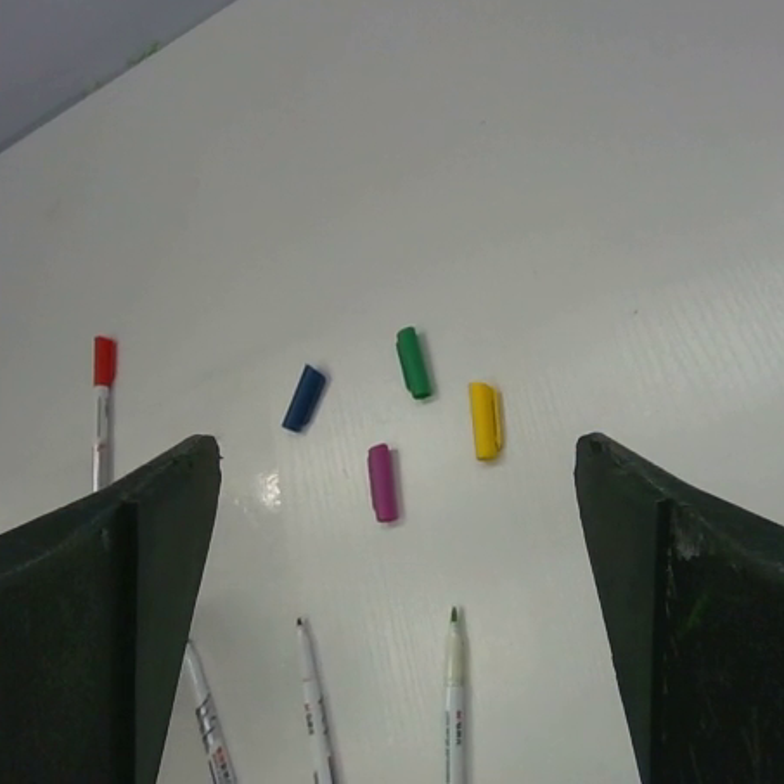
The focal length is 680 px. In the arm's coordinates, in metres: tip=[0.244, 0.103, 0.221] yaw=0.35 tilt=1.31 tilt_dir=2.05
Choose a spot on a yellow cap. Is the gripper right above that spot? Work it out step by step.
Yellow cap: pixel (483, 395)
Spot straight below the gripper: (598, 557)
Error right in the image ≈ -0.048 m
Error up in the image ≈ 0.085 m
Image right, in the arm's axes = (cos(yaw), sin(yaw)) = (cos(0.35), sin(0.35)) = (0.939, 0.343)
Image up, in the arm's axes = (-sin(yaw), cos(yaw)) = (-0.343, 0.939)
Move = error right × image right + error up × image up = -0.048 × (0.939, 0.343) + 0.085 × (-0.343, 0.939) = (-0.074, 0.063) m
New position = tip + move = (0.244, 0.103) + (-0.074, 0.063) = (0.170, 0.166) m
Length of the move = √((-0.074)² + 0.063²) = 0.097 m
Lined up (within 0.02 m)? 0.097 ≥ 0.02, so no
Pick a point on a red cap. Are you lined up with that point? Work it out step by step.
Red cap: pixel (102, 343)
Spot straight below the gripper: (598, 557)
Error right in the image ≈ -0.345 m
Error up in the image ≈ 0.177 m
Image right, in the arm's axes = (cos(yaw), sin(yaw)) = (cos(0.35), sin(0.35)) = (0.939, 0.343)
Image up, in the arm's axes = (-sin(yaw), cos(yaw)) = (-0.343, 0.939)
Move = error right × image right + error up × image up = -0.345 × (0.939, 0.343) + 0.177 × (-0.343, 0.939) = (-0.385, 0.048) m
New position = tip + move = (0.244, 0.103) + (-0.385, 0.048) = (-0.141, 0.151) m
Length of the move = √((-0.385)² + 0.048²) = 0.388 m
Lined up (within 0.02 m)? 0.388 ≥ 0.02, so no
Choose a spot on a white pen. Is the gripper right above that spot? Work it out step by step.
White pen: pixel (310, 684)
Spot straight below the gripper: (598, 557)
Error right in the image ≈ -0.155 m
Error up in the image ≈ -0.057 m
Image right, in the arm's axes = (cos(yaw), sin(yaw)) = (cos(0.35), sin(0.35)) = (0.939, 0.343)
Image up, in the arm's axes = (-sin(yaw), cos(yaw)) = (-0.343, 0.939)
Move = error right × image right + error up × image up = -0.155 × (0.939, 0.343) + (-0.057) × (-0.343, 0.939) = (-0.126, -0.107) m
New position = tip + move = (0.244, 0.103) + (-0.126, -0.107) = (0.118, -0.004) m
Length of the move = √((-0.126)² + (-0.107)²) = 0.165 m
Lined up (within 0.02 m)? 0.165 ≥ 0.02, so no
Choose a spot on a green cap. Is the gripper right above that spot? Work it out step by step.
Green cap: pixel (411, 355)
Spot straight below the gripper: (598, 557)
Error right in the image ≈ -0.089 m
Error up in the image ≈ 0.117 m
Image right, in the arm's axes = (cos(yaw), sin(yaw)) = (cos(0.35), sin(0.35)) = (0.939, 0.343)
Image up, in the arm's axes = (-sin(yaw), cos(yaw)) = (-0.343, 0.939)
Move = error right × image right + error up × image up = -0.089 × (0.939, 0.343) + 0.117 × (-0.343, 0.939) = (-0.124, 0.079) m
New position = tip + move = (0.244, 0.103) + (-0.124, 0.079) = (0.120, 0.182) m
Length of the move = √((-0.124)² + 0.079²) = 0.147 m
Lined up (within 0.02 m)? 0.147 ≥ 0.02, so no
